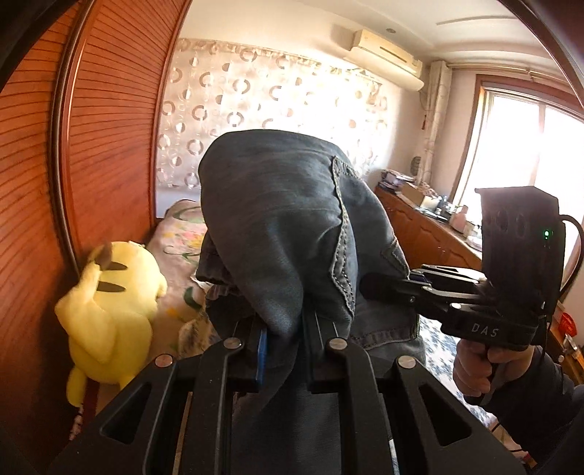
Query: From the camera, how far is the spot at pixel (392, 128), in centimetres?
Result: The camera sees the spot at pixel (392, 128) at a depth of 187.4 centimetres.
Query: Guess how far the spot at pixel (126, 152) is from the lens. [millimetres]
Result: Relative to the camera, the spot at pixel (126, 152) sits at a depth of 602 millimetres.
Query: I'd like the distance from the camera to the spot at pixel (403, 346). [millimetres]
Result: In this image, the depth of the spot at pixel (403, 346) is roughly 135 millimetres.
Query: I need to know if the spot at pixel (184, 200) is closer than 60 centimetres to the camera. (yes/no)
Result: No.
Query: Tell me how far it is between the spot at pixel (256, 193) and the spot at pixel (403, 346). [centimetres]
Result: Straight-line distance, the spot at pixel (256, 193) to the spot at pixel (403, 346): 14.2 centimetres.
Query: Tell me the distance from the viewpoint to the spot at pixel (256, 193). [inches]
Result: The spot at pixel (256, 193) lies at roughly 4.1 inches from the camera.
